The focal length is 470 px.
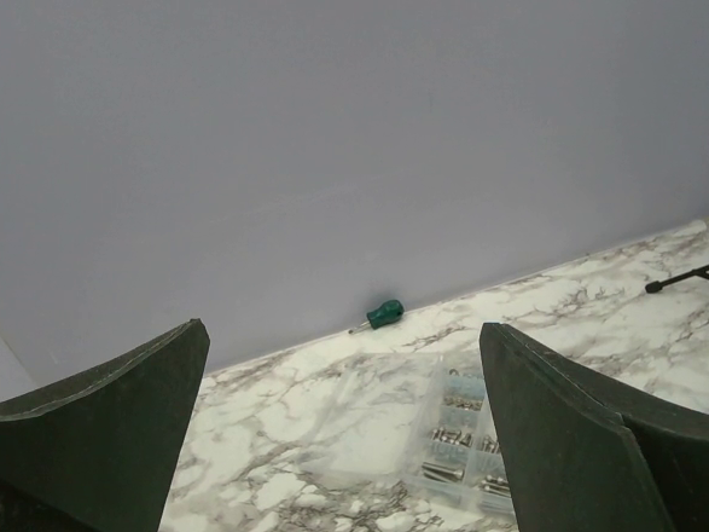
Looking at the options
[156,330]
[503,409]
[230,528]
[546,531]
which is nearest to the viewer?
[546,531]

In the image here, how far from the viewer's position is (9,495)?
0.068 metres

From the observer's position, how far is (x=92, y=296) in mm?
665

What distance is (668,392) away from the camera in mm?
549

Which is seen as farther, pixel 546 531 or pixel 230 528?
pixel 230 528

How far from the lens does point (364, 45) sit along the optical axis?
601mm

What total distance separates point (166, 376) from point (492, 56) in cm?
65.3

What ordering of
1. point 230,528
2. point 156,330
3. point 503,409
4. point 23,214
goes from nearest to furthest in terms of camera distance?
point 503,409
point 230,528
point 23,214
point 156,330

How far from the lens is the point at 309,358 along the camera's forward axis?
737mm

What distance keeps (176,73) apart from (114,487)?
22.43 inches

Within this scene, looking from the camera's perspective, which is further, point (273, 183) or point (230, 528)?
point (273, 183)

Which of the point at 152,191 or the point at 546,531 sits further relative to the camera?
the point at 152,191

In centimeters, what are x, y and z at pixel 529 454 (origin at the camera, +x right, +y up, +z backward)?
(4.0, -4.3, -10.5)

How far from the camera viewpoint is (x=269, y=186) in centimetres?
65.5

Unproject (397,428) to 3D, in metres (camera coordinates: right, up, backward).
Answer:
(0.054, -0.203, -0.584)

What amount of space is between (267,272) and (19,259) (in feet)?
1.047

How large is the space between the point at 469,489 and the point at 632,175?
60.0 centimetres

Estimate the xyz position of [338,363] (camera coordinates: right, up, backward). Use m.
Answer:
(-0.024, -0.147, -0.714)

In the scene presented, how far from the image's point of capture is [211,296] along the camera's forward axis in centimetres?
70.7

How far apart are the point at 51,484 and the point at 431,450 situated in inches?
20.37

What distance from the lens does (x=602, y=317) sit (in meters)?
0.684

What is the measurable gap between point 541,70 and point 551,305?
0.348 metres

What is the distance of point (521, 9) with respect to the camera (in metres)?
0.624
